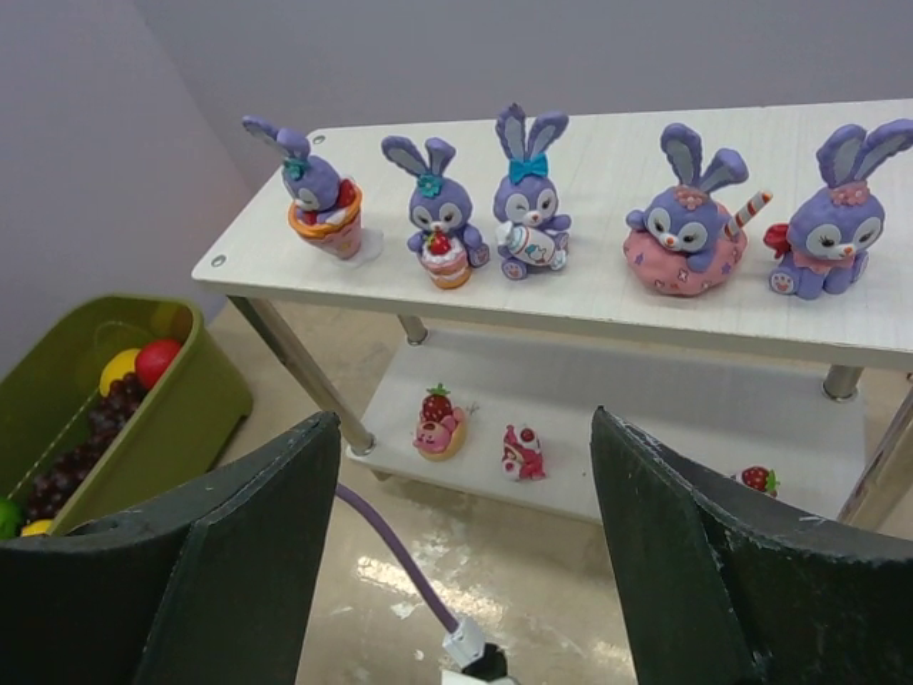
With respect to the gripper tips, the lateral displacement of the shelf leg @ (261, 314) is 16.9 cm left.
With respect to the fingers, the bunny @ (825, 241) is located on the right.
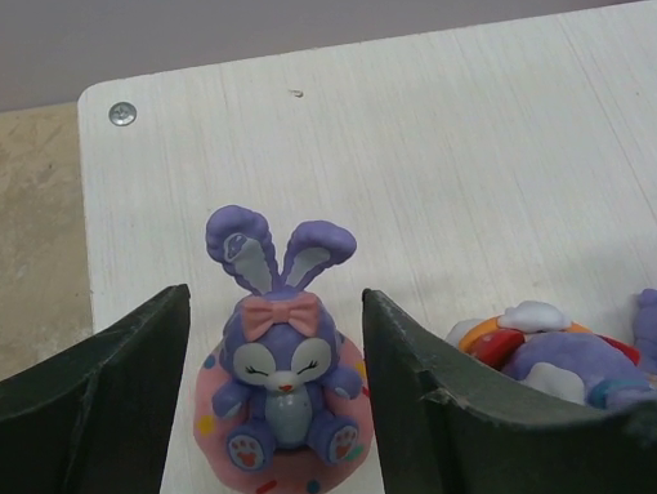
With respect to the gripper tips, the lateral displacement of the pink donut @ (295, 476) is 0.6 cm right.
